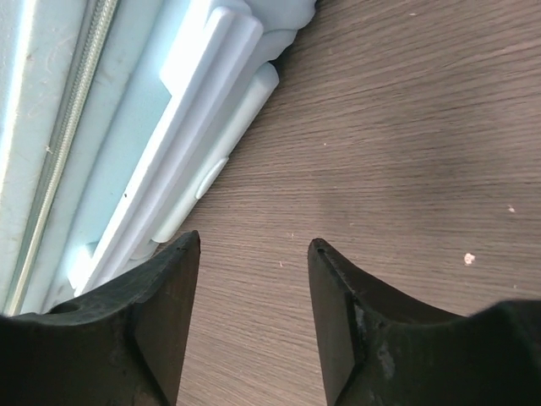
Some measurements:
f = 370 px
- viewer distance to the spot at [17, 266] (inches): 8
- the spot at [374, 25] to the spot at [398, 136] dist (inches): 2
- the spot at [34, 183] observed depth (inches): 7
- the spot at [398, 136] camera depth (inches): 7
